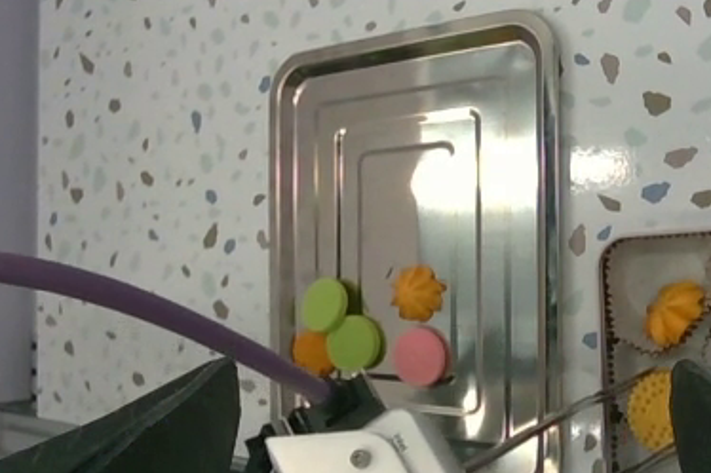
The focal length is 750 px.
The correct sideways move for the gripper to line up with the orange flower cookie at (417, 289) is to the left.
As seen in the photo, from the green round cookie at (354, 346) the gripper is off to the right.
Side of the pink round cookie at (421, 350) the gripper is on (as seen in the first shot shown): right
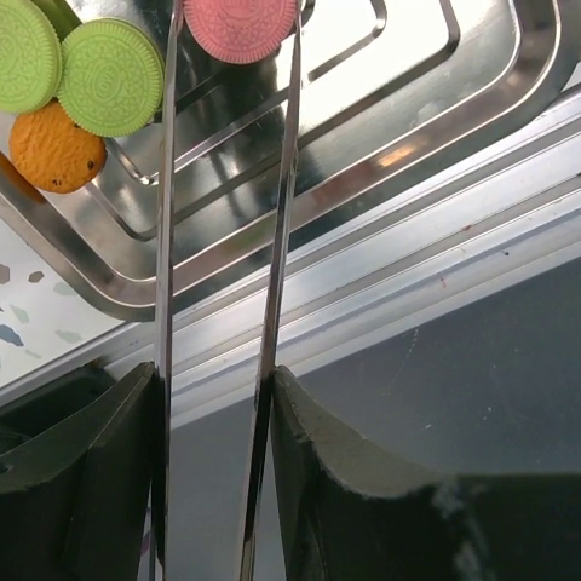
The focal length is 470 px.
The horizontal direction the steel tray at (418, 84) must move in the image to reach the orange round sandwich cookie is left.
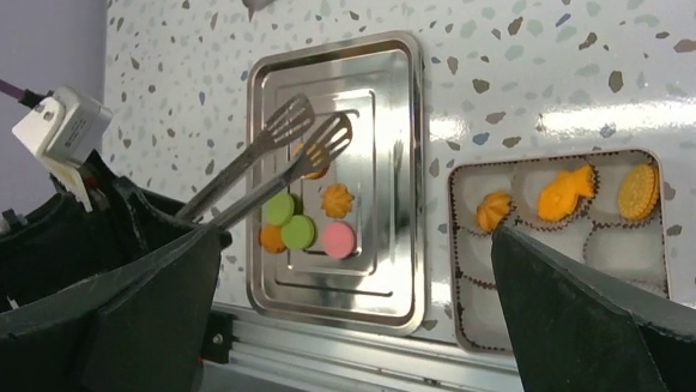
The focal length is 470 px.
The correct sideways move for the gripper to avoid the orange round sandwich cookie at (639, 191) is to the left.
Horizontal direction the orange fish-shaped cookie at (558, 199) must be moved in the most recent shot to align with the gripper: left.
